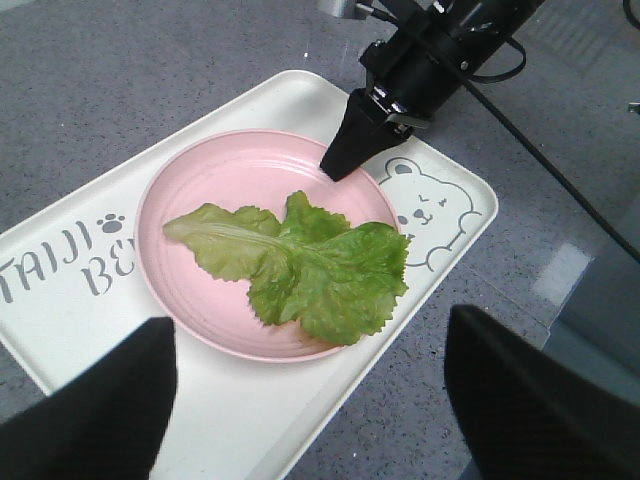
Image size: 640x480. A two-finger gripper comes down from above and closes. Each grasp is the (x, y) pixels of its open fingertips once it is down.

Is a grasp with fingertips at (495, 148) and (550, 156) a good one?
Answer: No

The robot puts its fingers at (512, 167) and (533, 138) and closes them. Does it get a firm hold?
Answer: Yes

